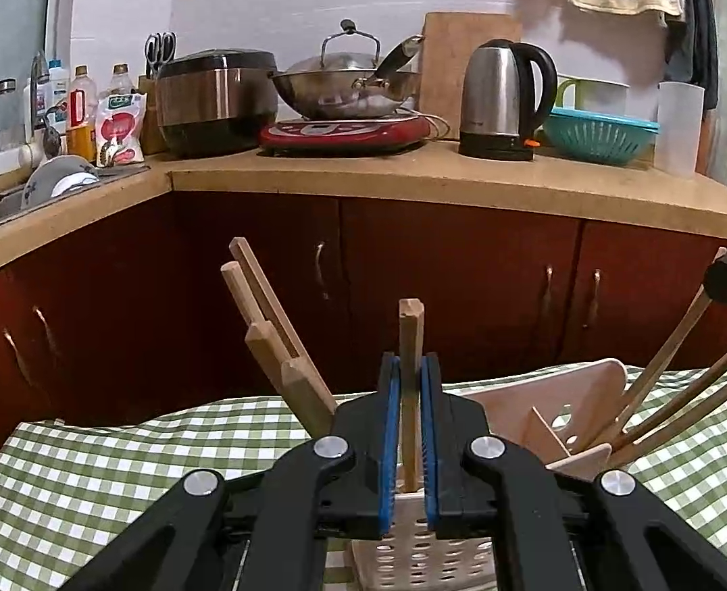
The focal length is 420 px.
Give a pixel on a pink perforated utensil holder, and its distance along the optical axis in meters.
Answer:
[432,561], 0.205 meters

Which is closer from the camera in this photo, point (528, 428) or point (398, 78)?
point (528, 428)

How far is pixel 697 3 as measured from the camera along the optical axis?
576 millimetres

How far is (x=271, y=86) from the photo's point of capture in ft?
2.861

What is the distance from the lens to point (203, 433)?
1.289 feet

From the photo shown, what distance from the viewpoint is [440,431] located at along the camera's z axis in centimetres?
8.7

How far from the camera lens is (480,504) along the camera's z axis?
67mm

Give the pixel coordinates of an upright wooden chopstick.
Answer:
(411, 328)

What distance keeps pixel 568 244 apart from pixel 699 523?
16.58 inches

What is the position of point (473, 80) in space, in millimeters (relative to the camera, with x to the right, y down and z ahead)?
(200, -404, 691)

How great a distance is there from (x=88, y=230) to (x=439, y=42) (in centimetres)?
92.3

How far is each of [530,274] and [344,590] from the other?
495 mm

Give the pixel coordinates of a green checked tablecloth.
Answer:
(73, 504)

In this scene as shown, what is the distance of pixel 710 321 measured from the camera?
0.511 meters

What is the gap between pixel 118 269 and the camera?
2.091 feet

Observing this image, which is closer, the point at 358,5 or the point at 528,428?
the point at 528,428

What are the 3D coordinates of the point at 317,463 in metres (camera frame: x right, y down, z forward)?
(-0.009, 0.033, 0.076)

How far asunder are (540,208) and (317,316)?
1.378 feet

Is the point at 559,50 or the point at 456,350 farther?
the point at 559,50

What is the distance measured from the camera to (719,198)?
1.672 feet
